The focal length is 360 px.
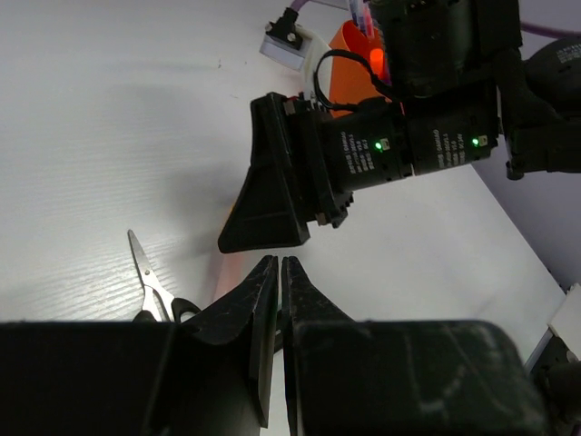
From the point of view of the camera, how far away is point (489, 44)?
0.19 m

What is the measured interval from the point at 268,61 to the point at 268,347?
0.47 meters

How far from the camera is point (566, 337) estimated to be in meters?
0.53

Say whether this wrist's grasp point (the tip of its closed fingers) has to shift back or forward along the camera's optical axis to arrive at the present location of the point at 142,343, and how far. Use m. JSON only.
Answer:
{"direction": "back", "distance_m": 0.116}

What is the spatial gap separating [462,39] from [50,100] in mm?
318

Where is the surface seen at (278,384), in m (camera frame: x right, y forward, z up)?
(-0.012, 0.277, -0.126)

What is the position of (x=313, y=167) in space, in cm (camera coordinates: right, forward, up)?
(1.4, 23.9, 3.7)

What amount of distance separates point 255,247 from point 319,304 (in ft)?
0.59

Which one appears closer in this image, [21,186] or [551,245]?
[21,186]

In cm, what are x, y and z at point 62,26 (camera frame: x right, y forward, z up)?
(-22.7, 34.6, 19.3)

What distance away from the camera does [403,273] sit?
420 mm

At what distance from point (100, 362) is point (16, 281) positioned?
9.90 inches

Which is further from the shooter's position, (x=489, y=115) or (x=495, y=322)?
(x=495, y=322)

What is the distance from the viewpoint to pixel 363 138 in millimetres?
237

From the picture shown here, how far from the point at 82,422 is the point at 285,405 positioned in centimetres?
27.2

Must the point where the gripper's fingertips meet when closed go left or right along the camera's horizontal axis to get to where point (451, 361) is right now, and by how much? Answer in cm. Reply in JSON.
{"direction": "right", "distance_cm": 2.0}

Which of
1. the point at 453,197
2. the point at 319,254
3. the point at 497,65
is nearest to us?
the point at 497,65

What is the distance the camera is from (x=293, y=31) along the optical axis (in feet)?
0.82

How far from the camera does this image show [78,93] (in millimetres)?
317

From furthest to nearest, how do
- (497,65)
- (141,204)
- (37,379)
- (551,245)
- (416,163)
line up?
(551,245)
(141,204)
(416,163)
(497,65)
(37,379)

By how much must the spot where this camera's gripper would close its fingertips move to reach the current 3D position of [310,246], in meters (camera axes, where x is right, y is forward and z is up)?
(0.024, 0.217, -0.008)

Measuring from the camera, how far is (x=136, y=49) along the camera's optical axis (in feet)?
1.25

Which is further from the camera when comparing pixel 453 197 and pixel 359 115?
pixel 453 197

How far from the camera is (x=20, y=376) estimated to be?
0.03m

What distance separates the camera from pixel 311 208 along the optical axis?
250 millimetres

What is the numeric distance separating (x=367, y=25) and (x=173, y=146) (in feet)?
0.97

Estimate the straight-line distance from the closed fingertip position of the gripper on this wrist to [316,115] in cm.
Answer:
13.1
